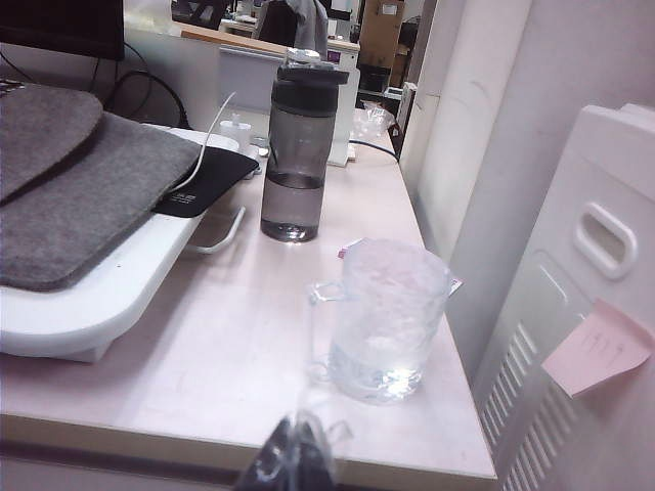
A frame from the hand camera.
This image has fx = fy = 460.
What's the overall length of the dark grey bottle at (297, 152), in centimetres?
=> 19.6 cm
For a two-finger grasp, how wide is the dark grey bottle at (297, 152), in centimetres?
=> 6.5 cm
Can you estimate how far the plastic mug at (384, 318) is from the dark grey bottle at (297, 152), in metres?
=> 0.234 m
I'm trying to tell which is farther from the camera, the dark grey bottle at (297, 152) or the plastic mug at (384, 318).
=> the dark grey bottle
